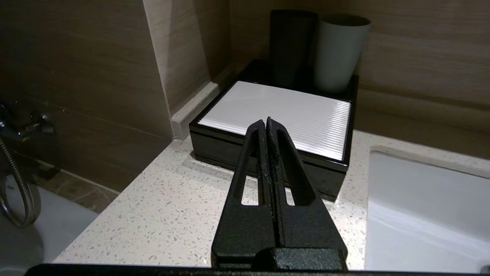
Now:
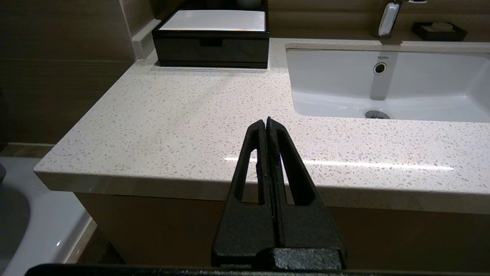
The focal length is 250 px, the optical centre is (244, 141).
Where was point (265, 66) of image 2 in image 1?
[333, 199]
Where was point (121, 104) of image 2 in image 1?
[124, 227]
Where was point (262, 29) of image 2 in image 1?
[340, 149]
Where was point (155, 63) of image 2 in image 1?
[191, 153]
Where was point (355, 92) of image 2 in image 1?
[468, 228]
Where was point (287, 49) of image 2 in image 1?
[372, 151]
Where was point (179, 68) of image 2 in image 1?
[216, 169]
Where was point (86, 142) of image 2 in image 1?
out of view
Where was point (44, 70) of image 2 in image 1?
[89, 124]
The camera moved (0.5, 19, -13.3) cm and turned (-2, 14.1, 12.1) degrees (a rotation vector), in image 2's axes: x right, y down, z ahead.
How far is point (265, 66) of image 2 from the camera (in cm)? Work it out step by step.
Match in image 1: (333, 199)
Lens distortion: small
With the camera's turn undone = (333, 199) rotated by (2, -14.1, -12.1) degrees = (277, 174)
Shift in y = 174 - 66 = 108 px
Pixels from centre = 174 - 141 = 33 px
Depth = (focal length * move down - pixels from centre * move ahead) / shift = (250 * 19 - 33 * (-13.3)) / 108 = (4750 - (-438.9)) / 108 = 5188.9 / 108 = 48.0 cm
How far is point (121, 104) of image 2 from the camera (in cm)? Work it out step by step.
Match in image 1: (124, 227)
Lens distortion: small
With the camera's turn undone = (124, 227) rotated by (2, -14.1, -12.1) degrees = (64, 264)
Shift in y = 264 - 104 = 160 px
Pixels from centre = 264 - 141 = 123 px
Depth = (focal length * move down - pixels from centre * move ahead) / shift = (250 * 19 - 123 * (-13.3)) / 160 = (4750 - (-1635.9)) / 160 = 6385.9 / 160 = 39.9 cm
